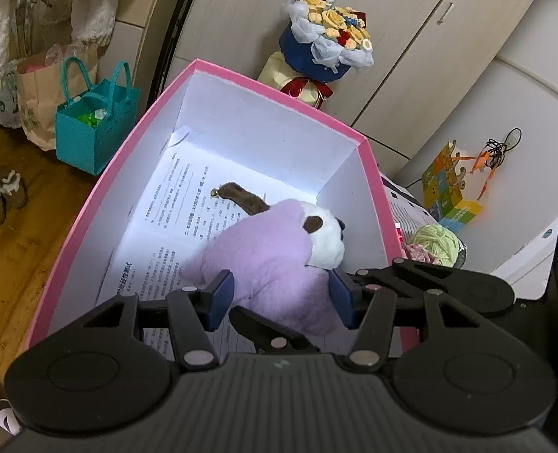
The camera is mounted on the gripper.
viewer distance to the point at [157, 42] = 90.0 centimetres.
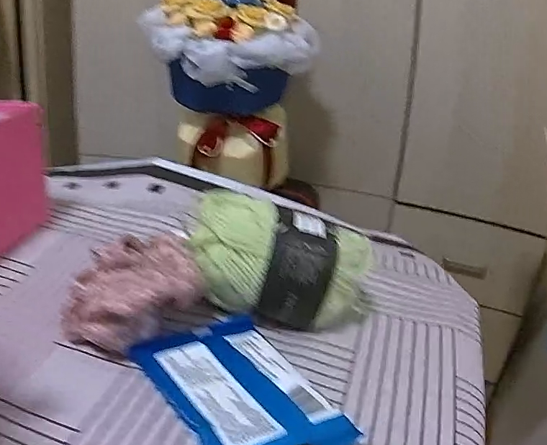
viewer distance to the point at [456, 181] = 106.6 centimetres.
